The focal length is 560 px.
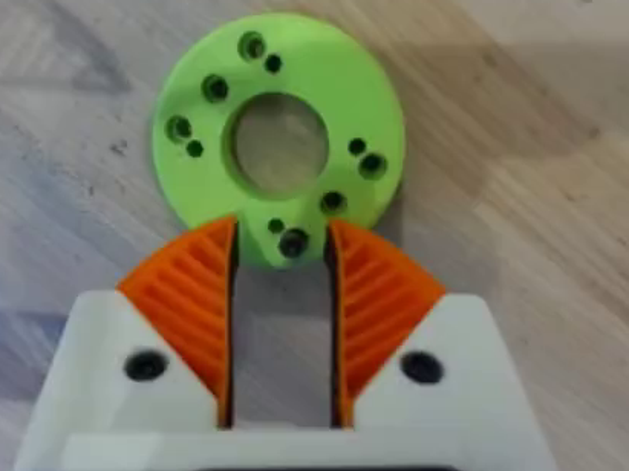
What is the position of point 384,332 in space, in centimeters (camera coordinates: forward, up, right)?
(14.9, -2.5, 1.8)

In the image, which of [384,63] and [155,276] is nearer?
[155,276]

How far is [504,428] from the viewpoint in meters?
0.12

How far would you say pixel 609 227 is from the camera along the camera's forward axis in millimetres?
211

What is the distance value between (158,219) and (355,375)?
0.11 m

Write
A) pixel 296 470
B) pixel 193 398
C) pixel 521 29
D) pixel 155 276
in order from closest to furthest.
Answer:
pixel 296 470 < pixel 193 398 < pixel 155 276 < pixel 521 29

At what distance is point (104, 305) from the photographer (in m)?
0.15

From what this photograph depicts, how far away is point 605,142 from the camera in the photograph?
0.668 ft

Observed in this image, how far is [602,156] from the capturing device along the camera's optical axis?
205 mm

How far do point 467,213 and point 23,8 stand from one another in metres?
0.18

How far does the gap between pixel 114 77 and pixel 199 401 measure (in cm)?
13.6

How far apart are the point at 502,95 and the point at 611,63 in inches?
1.43

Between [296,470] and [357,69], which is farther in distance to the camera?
[357,69]

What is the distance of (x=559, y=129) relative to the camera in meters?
0.20

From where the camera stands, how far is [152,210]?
21.3cm

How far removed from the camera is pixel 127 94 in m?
0.20

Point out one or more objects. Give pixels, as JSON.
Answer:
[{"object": "flat green ring", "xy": [277, 136]}]

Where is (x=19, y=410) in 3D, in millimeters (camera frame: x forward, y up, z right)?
(234, -76, -128)
